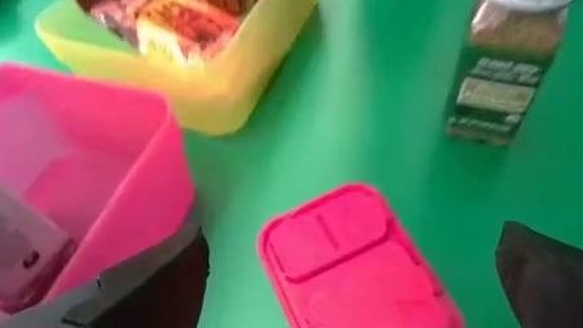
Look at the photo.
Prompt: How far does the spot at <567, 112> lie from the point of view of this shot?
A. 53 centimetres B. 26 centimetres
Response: B

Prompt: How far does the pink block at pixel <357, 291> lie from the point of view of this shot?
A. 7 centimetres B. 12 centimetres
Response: B

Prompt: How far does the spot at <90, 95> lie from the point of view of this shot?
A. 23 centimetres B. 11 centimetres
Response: A

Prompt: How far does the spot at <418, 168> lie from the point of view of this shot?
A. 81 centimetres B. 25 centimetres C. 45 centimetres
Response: B

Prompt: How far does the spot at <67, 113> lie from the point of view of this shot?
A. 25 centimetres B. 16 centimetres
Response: A

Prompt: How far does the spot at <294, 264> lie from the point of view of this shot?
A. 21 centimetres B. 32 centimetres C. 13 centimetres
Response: C

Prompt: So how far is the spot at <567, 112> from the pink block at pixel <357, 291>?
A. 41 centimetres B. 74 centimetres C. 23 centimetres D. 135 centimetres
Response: C

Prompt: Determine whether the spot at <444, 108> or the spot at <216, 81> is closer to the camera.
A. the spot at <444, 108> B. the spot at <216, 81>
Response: B

